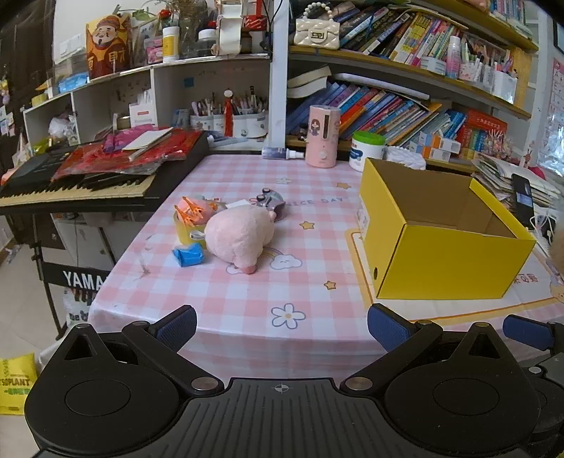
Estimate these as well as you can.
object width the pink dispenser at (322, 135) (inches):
3
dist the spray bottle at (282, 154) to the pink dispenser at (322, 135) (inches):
5
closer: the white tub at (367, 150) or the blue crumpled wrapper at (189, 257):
blue crumpled wrapper
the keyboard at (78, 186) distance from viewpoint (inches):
21
